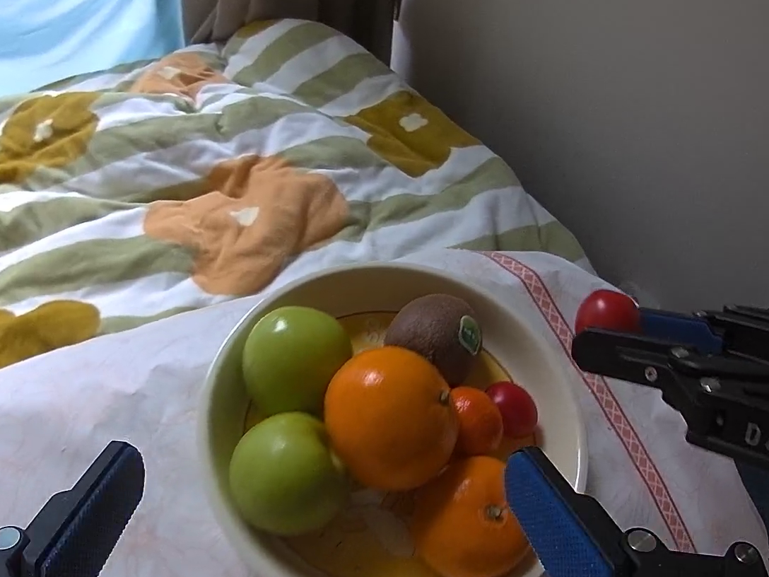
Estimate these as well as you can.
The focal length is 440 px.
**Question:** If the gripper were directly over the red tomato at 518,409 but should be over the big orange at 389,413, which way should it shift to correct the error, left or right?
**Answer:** left

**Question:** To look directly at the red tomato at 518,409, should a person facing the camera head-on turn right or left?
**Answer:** left

